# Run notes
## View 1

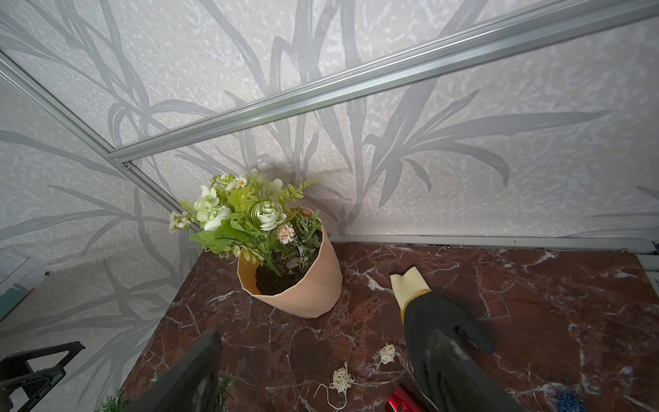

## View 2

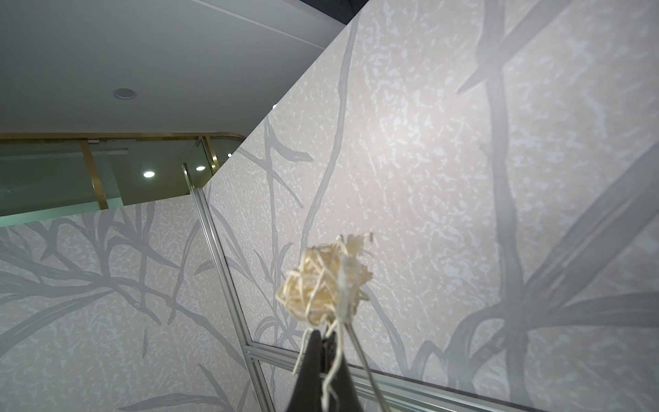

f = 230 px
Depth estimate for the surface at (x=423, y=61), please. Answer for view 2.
11.5 in
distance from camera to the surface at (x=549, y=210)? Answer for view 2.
9.7 in
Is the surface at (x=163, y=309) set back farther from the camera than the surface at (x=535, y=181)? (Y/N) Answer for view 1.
Y
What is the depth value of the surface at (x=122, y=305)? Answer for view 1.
28.1 in
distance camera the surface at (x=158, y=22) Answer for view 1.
14.7 in
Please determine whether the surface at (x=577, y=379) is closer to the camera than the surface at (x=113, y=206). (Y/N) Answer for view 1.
Y
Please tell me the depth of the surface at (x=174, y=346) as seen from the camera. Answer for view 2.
27.1 in
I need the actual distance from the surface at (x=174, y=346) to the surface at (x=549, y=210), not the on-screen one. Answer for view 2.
35.4 in
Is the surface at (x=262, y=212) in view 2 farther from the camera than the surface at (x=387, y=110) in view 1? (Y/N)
Y
